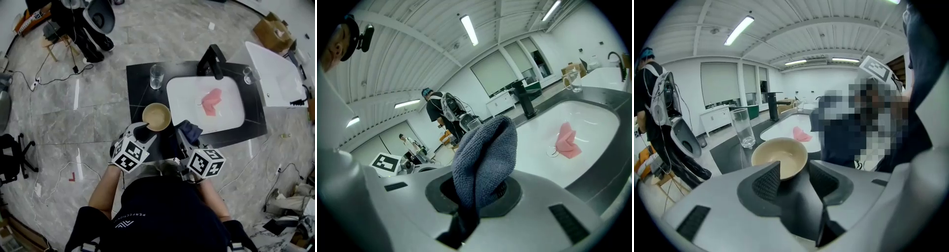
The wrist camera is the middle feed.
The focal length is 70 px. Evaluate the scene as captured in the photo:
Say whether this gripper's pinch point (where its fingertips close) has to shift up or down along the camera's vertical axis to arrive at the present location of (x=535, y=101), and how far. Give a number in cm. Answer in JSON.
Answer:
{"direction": "up", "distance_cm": 89.2}

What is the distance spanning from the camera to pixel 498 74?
2842 mm

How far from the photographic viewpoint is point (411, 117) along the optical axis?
141.79 inches

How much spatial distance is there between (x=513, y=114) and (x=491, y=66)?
2341 mm

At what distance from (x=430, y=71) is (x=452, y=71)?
1100 millimetres

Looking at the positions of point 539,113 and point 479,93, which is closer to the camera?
point 539,113

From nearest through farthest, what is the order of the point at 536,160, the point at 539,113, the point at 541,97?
the point at 536,160 < the point at 539,113 < the point at 541,97

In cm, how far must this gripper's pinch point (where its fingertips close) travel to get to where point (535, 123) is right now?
32.3

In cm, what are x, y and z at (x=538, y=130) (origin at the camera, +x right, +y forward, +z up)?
(24.5, 23.5, -1.8)

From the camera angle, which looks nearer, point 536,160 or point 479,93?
point 536,160

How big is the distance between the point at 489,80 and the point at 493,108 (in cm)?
137.7

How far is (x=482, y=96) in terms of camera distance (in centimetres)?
327.6

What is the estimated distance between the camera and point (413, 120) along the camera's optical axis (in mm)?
3677

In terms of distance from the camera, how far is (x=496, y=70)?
2784mm

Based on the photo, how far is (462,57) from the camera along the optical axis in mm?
2381

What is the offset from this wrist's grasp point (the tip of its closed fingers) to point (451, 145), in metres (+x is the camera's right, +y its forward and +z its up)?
(-0.575, 1.655, -0.453)

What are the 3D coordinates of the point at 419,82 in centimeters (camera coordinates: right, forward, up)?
(-211.8, 221.9, 162.9)

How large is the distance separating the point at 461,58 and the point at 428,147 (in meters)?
4.818

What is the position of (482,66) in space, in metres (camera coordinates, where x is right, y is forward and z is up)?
(0.337, 2.817, 2.643)

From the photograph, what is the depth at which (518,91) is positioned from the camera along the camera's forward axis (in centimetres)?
30.7

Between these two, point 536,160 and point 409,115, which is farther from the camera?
point 409,115

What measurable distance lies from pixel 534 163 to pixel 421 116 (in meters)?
5.466

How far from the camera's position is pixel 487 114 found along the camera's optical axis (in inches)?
139.37

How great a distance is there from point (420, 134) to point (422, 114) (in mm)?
1322

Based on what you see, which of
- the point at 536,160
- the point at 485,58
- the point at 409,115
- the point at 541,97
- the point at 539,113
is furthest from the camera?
the point at 409,115

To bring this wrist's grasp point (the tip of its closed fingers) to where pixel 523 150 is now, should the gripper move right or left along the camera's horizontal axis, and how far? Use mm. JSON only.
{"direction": "right", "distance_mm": 162}

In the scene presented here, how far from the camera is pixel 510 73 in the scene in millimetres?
2734
